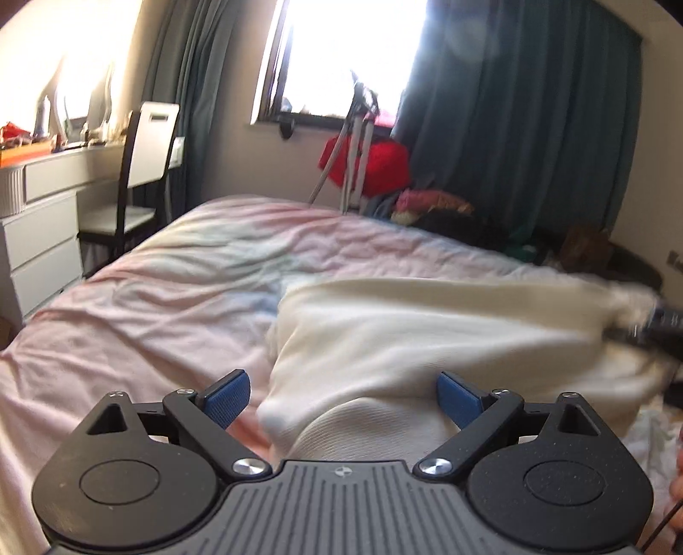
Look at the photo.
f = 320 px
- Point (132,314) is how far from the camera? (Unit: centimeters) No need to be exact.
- 27 cm, roughly.
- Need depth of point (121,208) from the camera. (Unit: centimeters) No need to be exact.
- Depth: 110 cm.
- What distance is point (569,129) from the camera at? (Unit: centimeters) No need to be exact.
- Around 137 cm.
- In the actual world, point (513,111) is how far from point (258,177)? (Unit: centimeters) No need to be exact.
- Straight line: 155 cm.
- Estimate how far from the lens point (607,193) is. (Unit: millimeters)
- That's 1476 mm.
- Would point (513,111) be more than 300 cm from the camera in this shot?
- no
